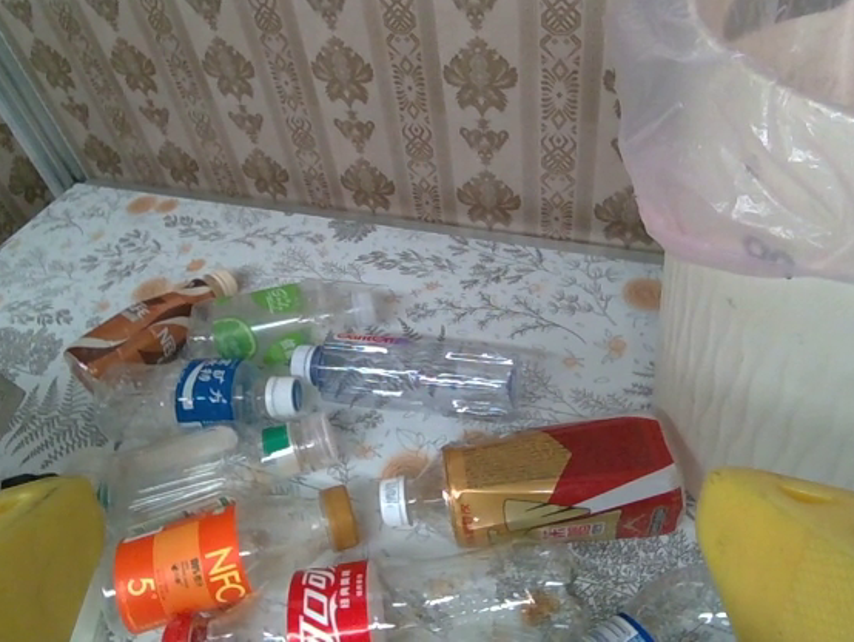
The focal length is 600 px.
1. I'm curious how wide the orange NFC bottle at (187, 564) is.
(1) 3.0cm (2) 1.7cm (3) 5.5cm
(3)
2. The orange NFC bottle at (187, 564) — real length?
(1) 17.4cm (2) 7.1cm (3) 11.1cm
(1)
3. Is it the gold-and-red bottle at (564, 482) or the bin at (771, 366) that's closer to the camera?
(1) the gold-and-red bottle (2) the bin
(2)
